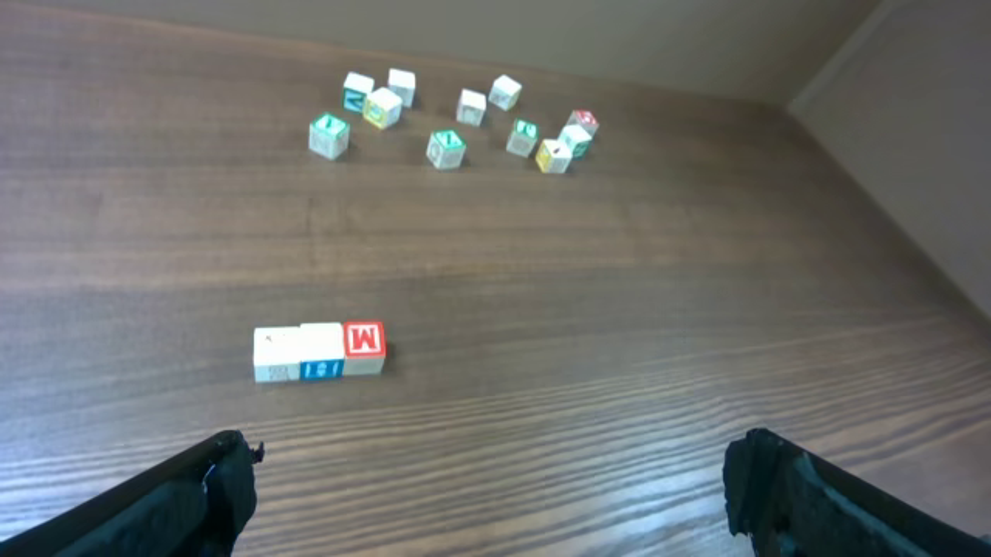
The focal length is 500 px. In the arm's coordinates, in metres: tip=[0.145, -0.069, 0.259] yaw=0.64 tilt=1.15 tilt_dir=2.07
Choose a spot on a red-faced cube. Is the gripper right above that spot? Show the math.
Red-faced cube: pixel (363, 331)
Going straight down, the gripper lands: below the picture
Error right in the picture ≈ -0.027 m
Error up in the picture ≈ 0.173 m
Picture right, in the arm's axes = (cos(yaw), sin(yaw)) = (cos(0.64), sin(0.64)) = (0.802, 0.597)
Picture up, in the arm's axes = (-sin(yaw), cos(yaw)) = (-0.597, 0.802)
Move = error right × picture right + error up × picture up = -0.027 × (0.802, 0.597) + 0.173 × (-0.597, 0.802) = (-0.125, 0.123) m
Target = tip + move = (0.145, -0.069) + (-0.125, 0.123) = (0.020, 0.054) m
Length of the move = √((-0.125)² + 0.123²) = 0.175 m
Lined up (within 0.02 m)? 0.175 ≥ 0.02, so no
